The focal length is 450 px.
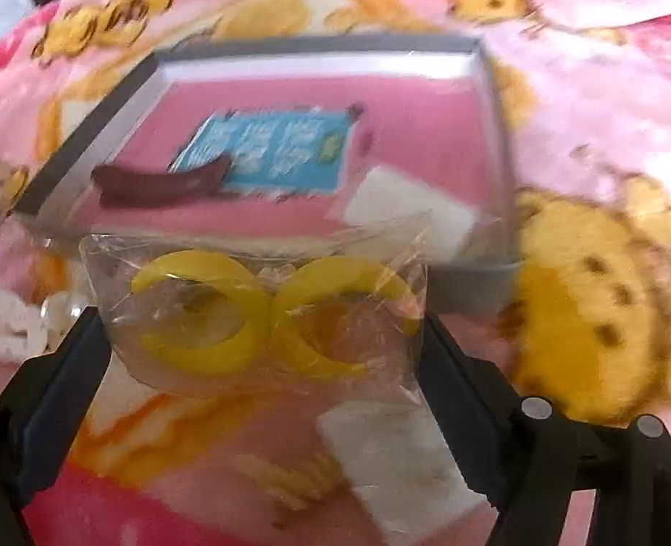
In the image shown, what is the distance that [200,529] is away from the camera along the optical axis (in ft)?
0.55

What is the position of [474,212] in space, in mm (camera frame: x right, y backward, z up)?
(73, -224, 29)

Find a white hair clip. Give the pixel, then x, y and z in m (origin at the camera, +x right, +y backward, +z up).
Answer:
(0, 329), at (-0.188, -0.202, -0.041)

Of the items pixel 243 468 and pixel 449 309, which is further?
pixel 449 309

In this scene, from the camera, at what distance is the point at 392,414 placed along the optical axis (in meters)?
0.17

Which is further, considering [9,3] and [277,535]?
[9,3]

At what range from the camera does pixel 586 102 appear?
293 mm

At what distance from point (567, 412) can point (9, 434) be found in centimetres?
20.3

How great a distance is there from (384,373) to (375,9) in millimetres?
440

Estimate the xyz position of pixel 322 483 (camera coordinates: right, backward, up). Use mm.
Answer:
(-2, -172, -88)

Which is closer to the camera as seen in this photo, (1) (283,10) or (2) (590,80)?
(2) (590,80)

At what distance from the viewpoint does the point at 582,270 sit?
0.714 feet

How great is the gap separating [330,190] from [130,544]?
229 millimetres

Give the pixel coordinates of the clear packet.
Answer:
(264, 304)

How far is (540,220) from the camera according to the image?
9.61 inches

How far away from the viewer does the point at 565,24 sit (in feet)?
1.19

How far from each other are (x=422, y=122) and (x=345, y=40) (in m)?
0.10

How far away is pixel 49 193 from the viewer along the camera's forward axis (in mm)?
271

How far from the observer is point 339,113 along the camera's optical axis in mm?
319

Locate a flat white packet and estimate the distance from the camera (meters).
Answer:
(398, 470), 0.157 meters
